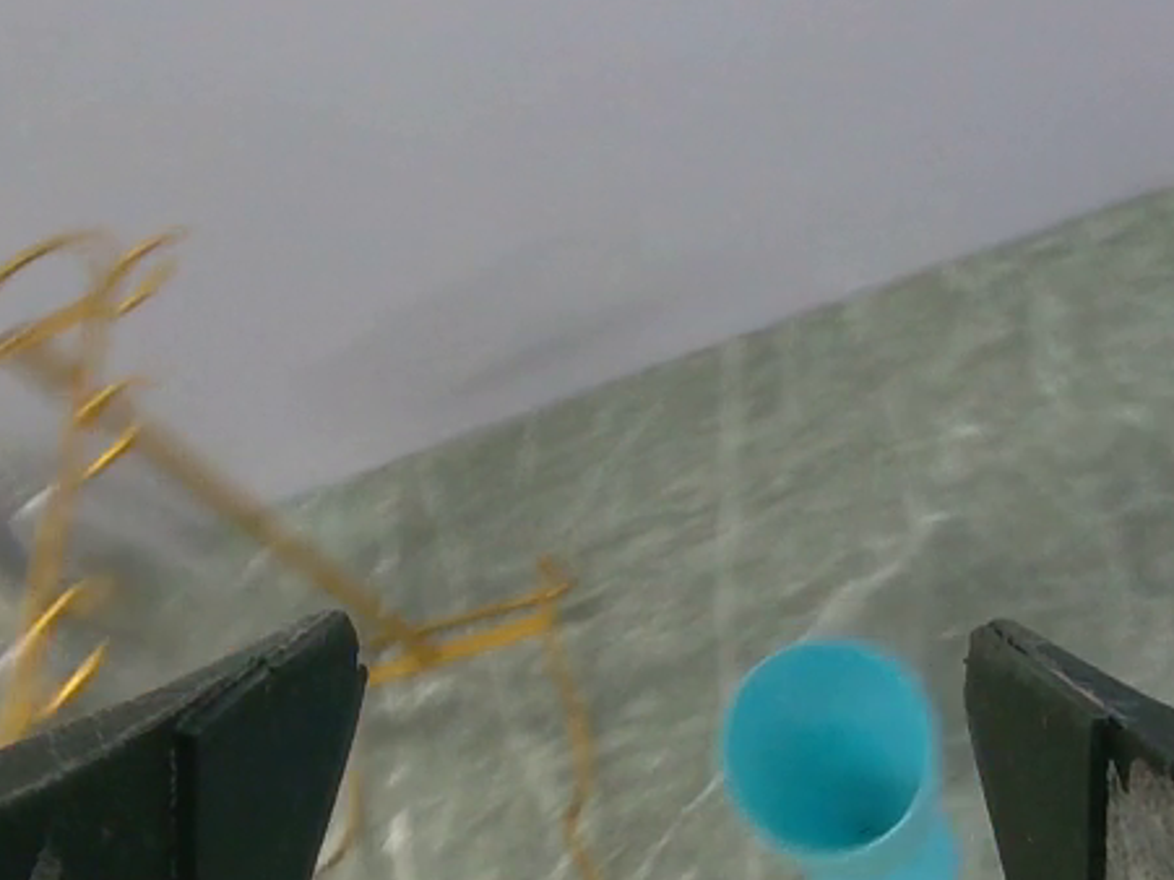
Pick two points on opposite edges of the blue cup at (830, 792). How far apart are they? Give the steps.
True span ≈ 7.6 cm
Edge pixels: (739, 808), (940, 773)
Span in the image = √((940 − 739)² + (808 − 773)²) = 204 px
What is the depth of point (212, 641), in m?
0.71
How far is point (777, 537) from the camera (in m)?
0.63
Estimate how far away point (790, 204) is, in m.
0.65
